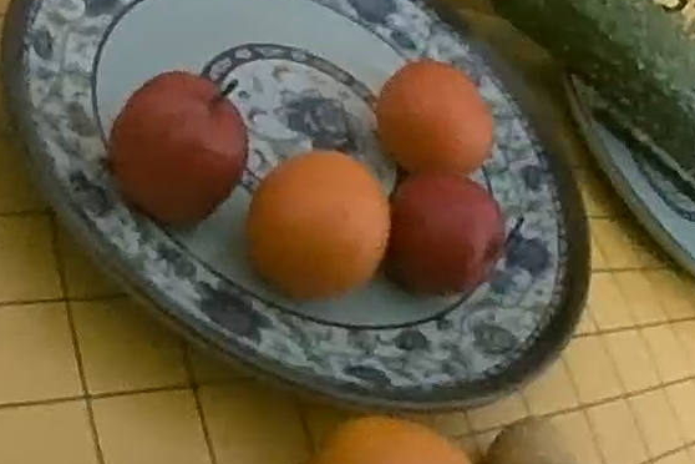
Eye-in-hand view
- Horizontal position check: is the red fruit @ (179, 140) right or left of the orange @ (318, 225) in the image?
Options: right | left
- left
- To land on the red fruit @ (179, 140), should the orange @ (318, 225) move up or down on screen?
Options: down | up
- up
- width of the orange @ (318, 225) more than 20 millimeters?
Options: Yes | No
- Yes
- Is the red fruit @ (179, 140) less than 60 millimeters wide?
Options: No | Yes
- Yes
